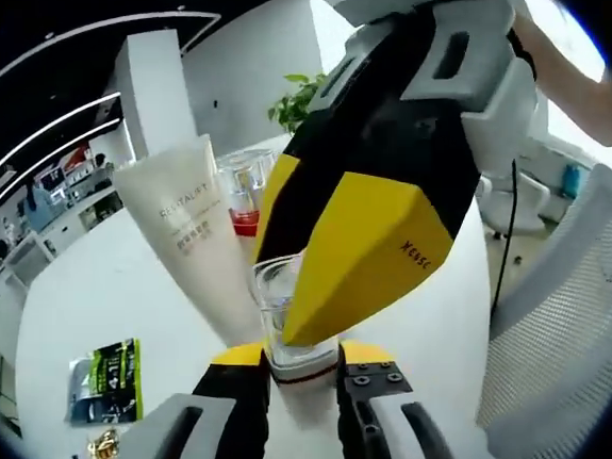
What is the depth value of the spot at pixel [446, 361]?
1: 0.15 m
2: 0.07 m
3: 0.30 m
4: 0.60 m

1

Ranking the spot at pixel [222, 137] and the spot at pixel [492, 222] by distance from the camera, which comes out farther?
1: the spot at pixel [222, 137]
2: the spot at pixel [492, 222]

1

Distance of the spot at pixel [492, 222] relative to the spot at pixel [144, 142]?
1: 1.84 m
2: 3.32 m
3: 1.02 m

2

